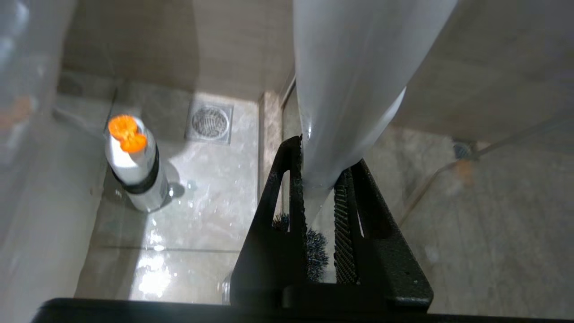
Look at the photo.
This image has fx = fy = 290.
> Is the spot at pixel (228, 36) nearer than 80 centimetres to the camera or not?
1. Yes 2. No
1.
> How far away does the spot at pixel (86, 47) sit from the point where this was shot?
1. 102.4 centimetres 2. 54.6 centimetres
2.
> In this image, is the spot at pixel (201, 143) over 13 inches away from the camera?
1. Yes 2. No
1.
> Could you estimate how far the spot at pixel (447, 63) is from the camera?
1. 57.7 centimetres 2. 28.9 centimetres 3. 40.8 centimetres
1.
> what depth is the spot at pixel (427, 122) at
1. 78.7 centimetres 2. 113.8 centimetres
1.
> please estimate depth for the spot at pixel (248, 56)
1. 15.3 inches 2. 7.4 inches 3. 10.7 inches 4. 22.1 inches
4.
